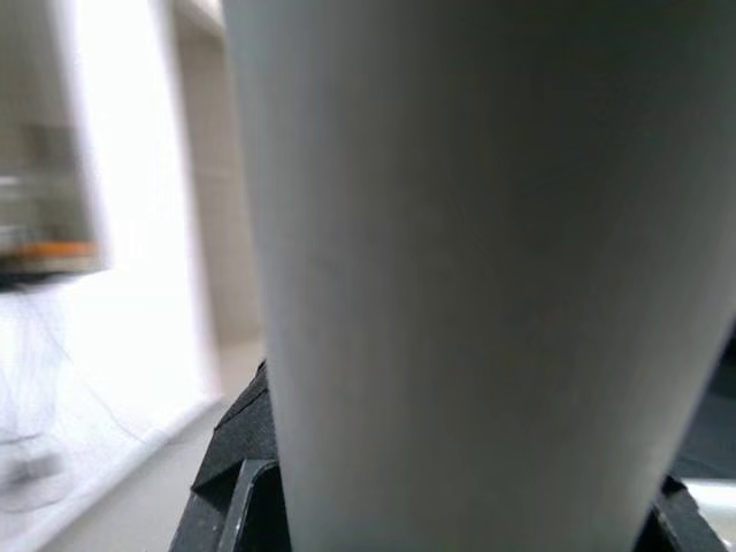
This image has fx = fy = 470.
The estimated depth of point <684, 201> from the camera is 4.3 centimetres.
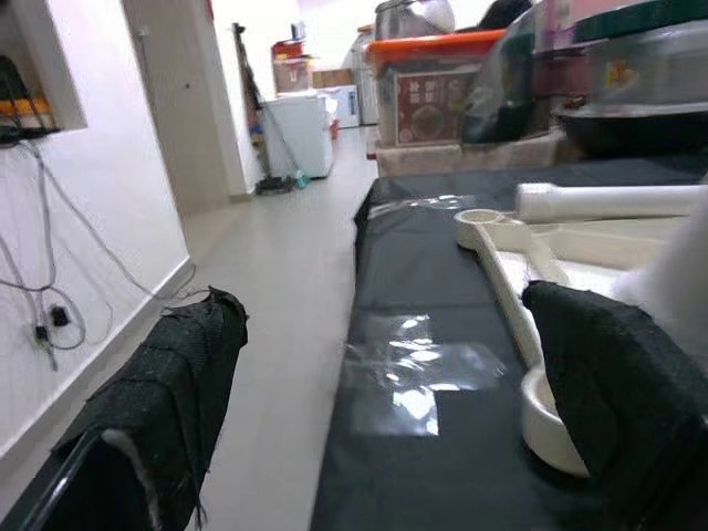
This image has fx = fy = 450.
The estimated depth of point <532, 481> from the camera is 24.9 centimetres.
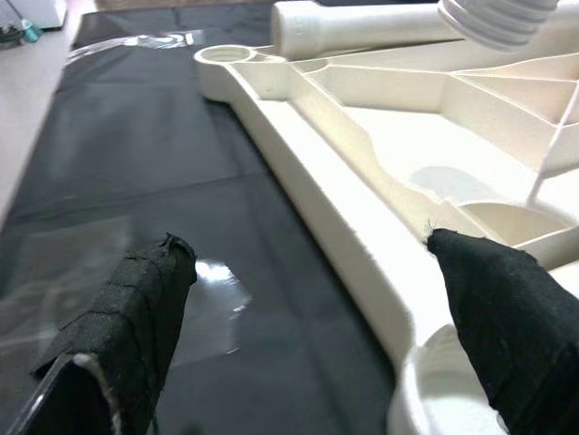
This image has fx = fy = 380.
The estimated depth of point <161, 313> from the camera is 7.8 centimetres.
